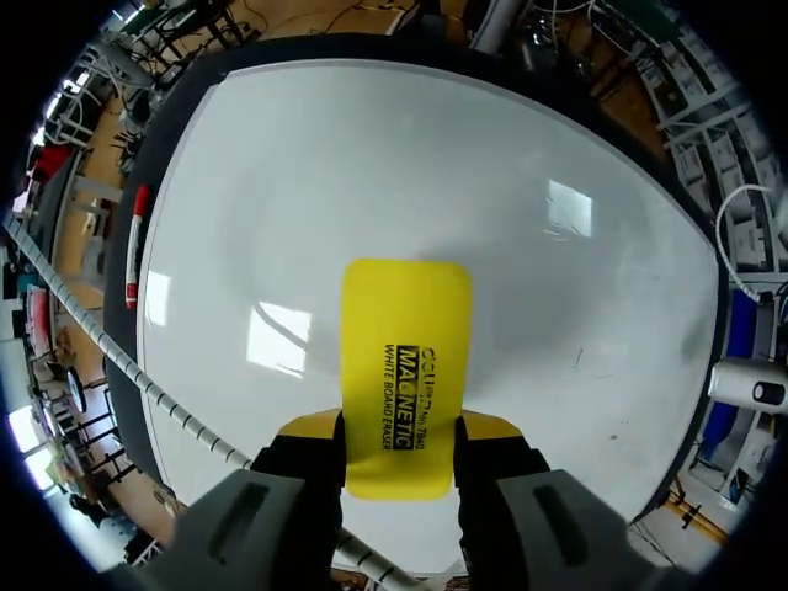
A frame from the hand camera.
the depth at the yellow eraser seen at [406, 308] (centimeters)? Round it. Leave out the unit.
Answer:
10
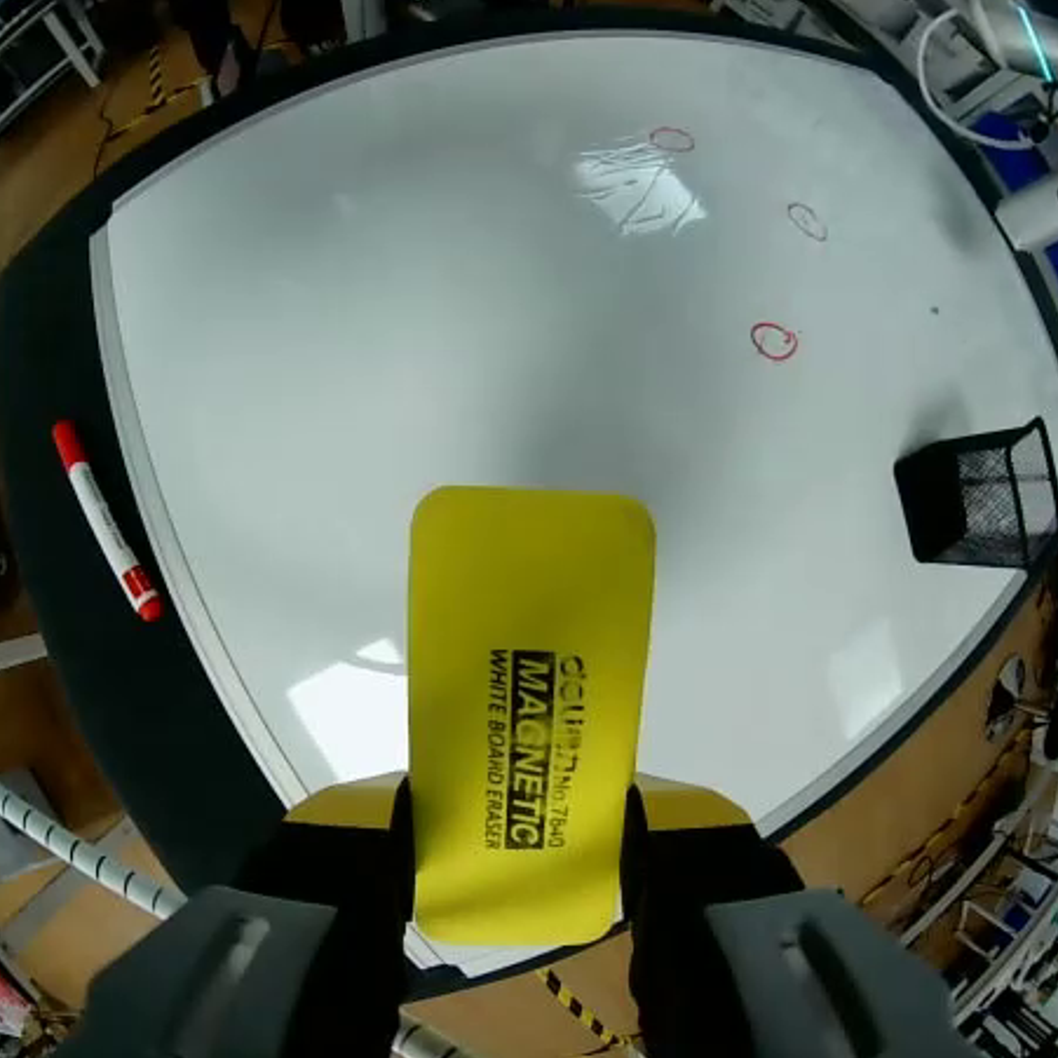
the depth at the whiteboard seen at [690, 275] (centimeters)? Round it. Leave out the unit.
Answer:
23
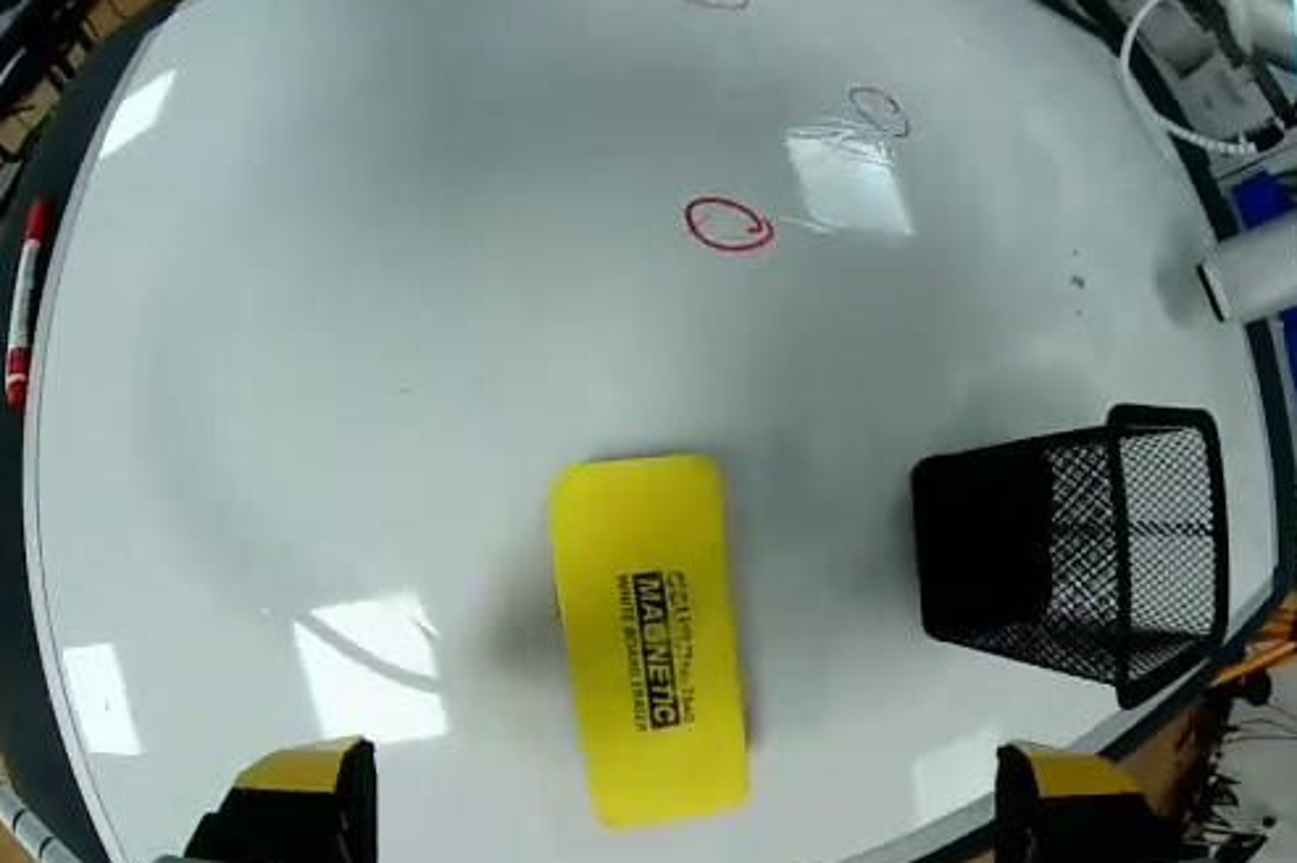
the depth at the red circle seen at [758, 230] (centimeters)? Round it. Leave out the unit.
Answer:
19
